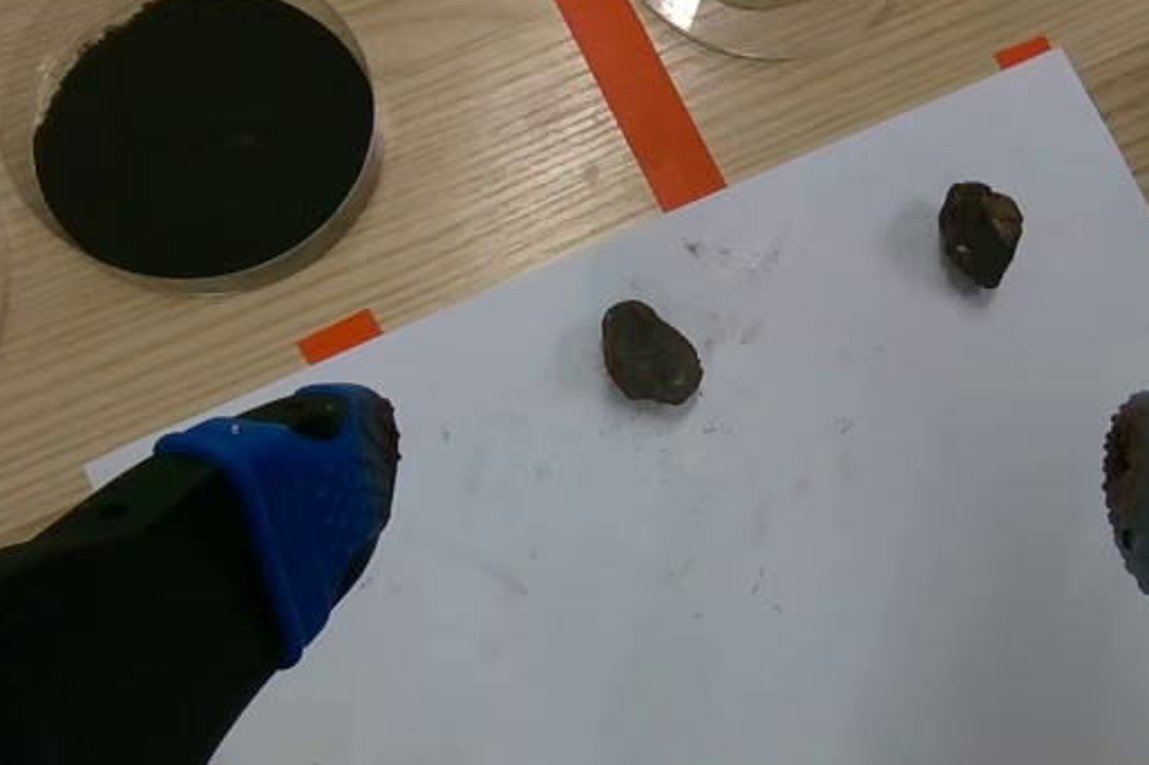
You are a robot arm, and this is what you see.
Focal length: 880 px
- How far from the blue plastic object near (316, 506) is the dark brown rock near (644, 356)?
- ~0.132 meters.
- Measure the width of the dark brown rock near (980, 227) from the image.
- ~0.023 meters.
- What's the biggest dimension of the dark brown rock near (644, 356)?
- ~0.029 meters.
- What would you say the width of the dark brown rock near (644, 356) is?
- ~0.020 meters.
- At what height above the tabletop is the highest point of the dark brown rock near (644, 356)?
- ~0.017 meters.
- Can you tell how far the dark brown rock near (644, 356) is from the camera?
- ~0.217 meters.
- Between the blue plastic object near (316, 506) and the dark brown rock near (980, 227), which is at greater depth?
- The dark brown rock.
